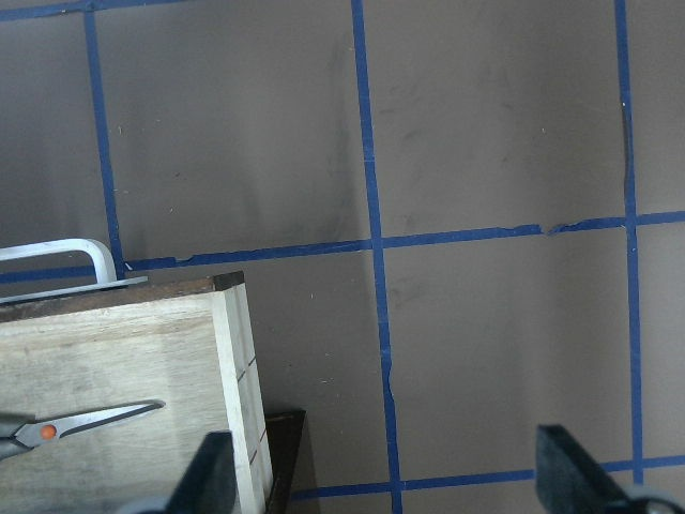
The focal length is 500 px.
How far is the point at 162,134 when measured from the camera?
0.45 metres

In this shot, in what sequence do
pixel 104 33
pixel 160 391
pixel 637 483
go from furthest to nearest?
pixel 637 483 → pixel 104 33 → pixel 160 391

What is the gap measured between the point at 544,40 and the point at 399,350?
0.31 metres

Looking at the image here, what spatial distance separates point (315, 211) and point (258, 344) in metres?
0.14

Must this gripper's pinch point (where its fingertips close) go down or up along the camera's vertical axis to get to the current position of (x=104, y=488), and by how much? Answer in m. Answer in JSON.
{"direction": "down", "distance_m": 0.106}

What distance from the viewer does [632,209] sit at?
0.46 metres

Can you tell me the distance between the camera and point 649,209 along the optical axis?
0.46 metres

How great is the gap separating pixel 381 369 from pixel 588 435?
0.21m

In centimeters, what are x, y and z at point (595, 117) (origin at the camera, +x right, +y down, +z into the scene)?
(22.9, -12.9, 45.2)

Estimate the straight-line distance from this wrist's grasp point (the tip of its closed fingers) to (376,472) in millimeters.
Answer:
359

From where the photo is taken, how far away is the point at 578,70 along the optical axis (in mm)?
448

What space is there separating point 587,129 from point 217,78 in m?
0.34

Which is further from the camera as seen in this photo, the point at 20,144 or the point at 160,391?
the point at 20,144

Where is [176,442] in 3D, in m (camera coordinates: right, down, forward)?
(-0.119, 0.130, 0.352)

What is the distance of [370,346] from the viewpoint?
47.3 cm

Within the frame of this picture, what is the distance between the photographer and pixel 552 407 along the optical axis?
18.86 inches

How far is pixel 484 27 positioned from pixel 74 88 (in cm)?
37.3

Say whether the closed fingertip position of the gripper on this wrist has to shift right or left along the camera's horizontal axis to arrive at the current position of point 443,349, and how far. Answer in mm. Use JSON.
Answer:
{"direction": "right", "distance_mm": 83}

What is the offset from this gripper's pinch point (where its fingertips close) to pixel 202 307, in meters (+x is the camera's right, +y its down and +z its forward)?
(-0.112, -0.023, 0.191)

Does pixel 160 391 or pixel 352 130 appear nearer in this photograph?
pixel 160 391

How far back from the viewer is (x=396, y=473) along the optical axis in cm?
48.6

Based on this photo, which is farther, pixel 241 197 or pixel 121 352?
pixel 241 197

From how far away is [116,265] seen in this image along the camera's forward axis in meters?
0.47

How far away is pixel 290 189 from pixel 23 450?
28.8 cm

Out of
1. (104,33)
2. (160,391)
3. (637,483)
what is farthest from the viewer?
(637,483)

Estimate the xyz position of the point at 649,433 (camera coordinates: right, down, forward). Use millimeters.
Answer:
(297, 170, 481)

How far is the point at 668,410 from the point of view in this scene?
0.48 meters
